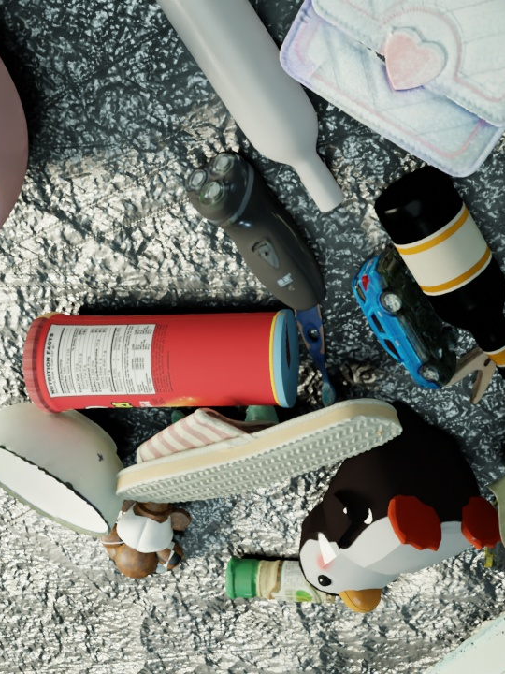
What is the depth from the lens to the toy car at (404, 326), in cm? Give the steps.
Edges: (364, 261), (448, 382)
Actual size across the view: about 11.7 cm
Apparent size = sqrt((448 - 364)^2 + (382 - 261)^2) = 147 px
Focal length: about 860 px
Distance from the camera = focal length * actual size / apparent size = 860 * 11.7 / 147 = 68.4 cm
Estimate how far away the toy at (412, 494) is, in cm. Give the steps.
Edges: (299, 564), (471, 466)
Actual size across the view: about 17.7 cm
Apparent size = sqrt((471 - 299)^2 + (564 - 466)^2) = 198 px
Distance from the camera = focal length * actual size / apparent size = 860 * 17.7 / 198 = 76.9 cm
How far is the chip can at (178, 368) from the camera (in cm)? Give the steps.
Edges: (23, 363), (298, 359)
Actual size across the view: about 23.0 cm
Apparent size = sqrt((298 - 23)^2 + (363 - 359)^2) = 275 px
Distance from the camera = focal length * actual size / apparent size = 860 * 23.0 / 275 = 71.9 cm
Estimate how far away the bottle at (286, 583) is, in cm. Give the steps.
Edges: (225, 589), (334, 595)
Actual size across the view: about 11.0 cm
Apparent size = sqrt((334 - 225)^2 + (595 - 589)^2) = 109 px
Distance from the camera = focal length * actual size / apparent size = 860 * 11.0 / 109 = 86.8 cm
